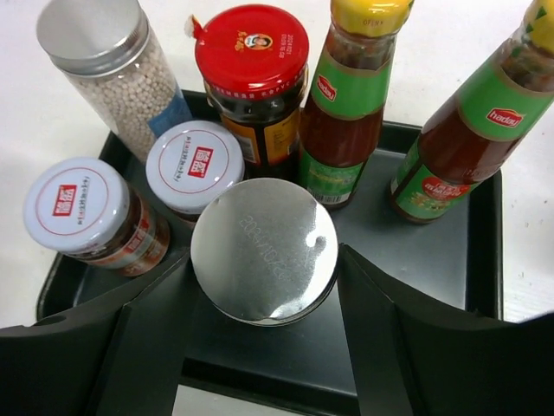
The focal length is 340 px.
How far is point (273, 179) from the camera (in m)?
0.136
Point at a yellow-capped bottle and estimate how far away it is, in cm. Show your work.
Location: (341, 121)
Edge pixels: (311, 89), (382, 107)
Span in the image = √((382 - 311)² + (107 - 89)²) = 73 px
Physical span ≈ 3.9 cm
Depth = focal length · physical span / span in the image = 340 · 3.9 / 73 = 18.2 cm
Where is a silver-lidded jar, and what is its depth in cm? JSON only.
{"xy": [102, 43], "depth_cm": 17.8}
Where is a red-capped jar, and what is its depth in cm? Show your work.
Location: (251, 51)
Edge pixels: (206, 90), (303, 93)
Span in the image = √((303 - 206)² + (93 - 90)²) = 97 px
Physical span ≈ 5.8 cm
Depth = focal length · physical span / span in the image = 340 · 5.8 / 97 = 20.3 cm
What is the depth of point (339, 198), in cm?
27.5
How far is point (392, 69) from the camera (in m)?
0.351
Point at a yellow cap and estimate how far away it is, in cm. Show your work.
Location: (368, 17)
Edge pixels: (333, 18), (406, 18)
Span in the image = 406 - 333 = 73 px
Physical span ≈ 2.8 cm
Depth = focal length · physical span / span in the image = 340 · 2.8 / 73 = 13.0 cm
